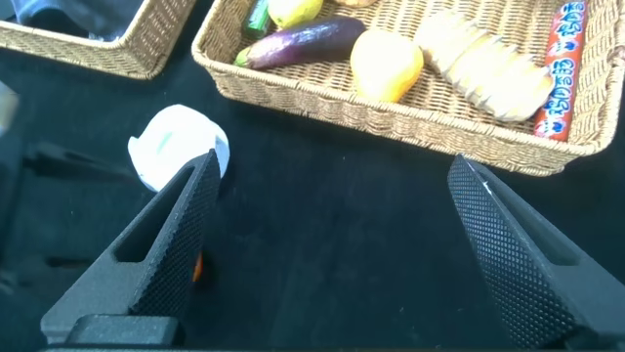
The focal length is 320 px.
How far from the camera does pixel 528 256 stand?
0.08 m

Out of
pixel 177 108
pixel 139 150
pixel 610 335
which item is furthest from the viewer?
pixel 177 108

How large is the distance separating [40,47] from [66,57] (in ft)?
0.11

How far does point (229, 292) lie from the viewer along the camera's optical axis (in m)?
0.33

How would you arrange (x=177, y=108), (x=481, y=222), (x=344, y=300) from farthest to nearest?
(x=177, y=108), (x=344, y=300), (x=481, y=222)

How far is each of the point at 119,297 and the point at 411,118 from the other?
27.4 centimetres

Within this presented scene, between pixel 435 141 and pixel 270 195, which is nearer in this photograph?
pixel 435 141

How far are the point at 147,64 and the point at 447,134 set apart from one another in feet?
1.23

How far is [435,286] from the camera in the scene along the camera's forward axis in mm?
302

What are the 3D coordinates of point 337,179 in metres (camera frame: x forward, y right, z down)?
(0.347, 0.030, 0.000)

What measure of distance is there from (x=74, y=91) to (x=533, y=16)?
1.979ft

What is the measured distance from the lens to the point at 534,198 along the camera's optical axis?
31.4 cm

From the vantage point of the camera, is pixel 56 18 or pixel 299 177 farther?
pixel 56 18

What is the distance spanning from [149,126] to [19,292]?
24.4cm

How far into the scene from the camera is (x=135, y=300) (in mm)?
71

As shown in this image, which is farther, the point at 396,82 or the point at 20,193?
the point at 20,193

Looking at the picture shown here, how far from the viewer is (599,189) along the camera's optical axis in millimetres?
309

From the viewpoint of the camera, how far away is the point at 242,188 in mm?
361

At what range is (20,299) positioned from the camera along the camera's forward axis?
0.36 m

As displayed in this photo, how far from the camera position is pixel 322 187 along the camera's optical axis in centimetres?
34.7

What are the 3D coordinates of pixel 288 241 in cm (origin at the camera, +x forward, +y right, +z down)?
(33.5, -2.3, 6.5)

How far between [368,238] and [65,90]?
1.519 ft

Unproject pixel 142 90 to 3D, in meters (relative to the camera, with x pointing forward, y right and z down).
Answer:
(0.423, -0.226, -0.119)
